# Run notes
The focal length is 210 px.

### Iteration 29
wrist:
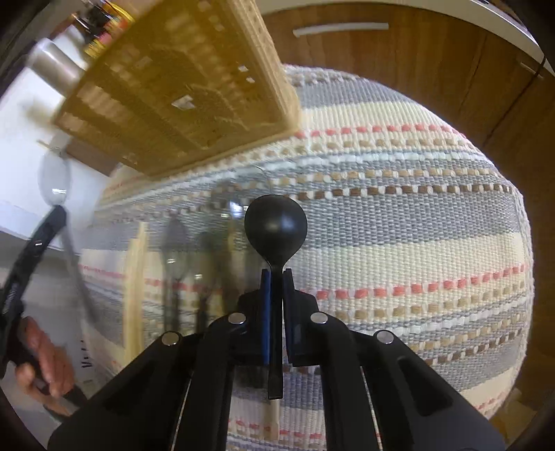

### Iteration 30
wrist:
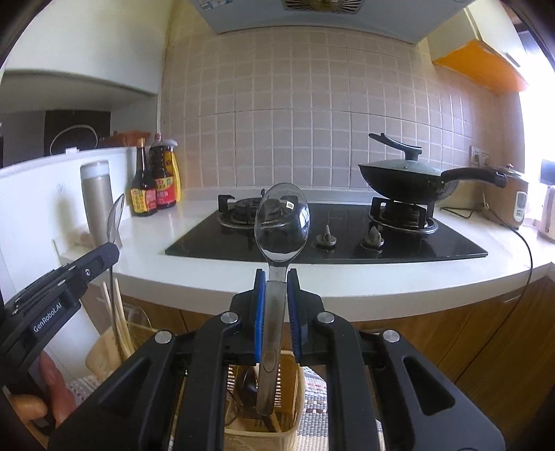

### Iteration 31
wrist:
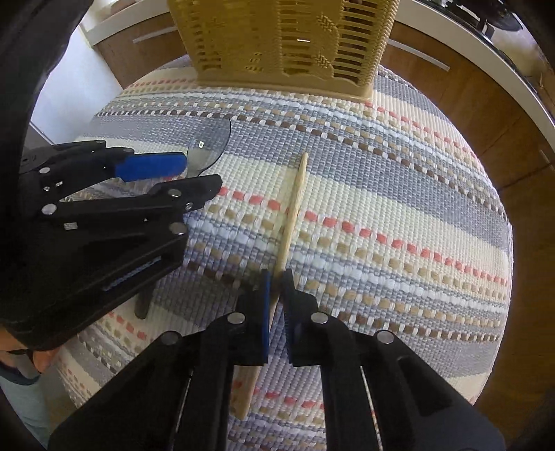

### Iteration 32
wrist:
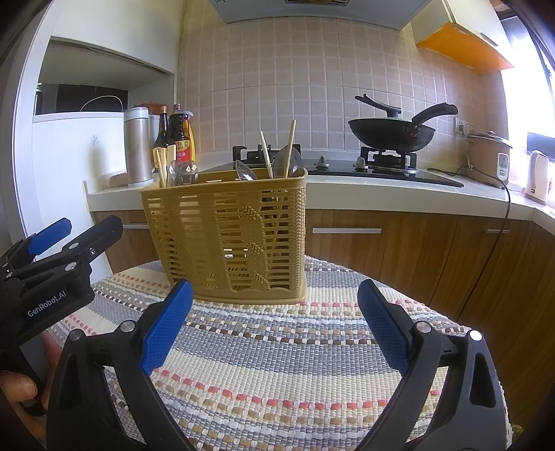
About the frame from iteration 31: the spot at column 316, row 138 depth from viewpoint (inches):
6
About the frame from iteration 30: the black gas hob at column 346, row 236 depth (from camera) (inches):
18
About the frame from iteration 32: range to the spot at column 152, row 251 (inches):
19
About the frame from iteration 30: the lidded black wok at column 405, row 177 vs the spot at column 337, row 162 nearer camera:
lidded black wok at column 405, row 177
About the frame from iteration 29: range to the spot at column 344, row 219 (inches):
6
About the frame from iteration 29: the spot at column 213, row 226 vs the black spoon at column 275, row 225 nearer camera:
black spoon at column 275, row 225
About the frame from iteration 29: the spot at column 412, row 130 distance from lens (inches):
5
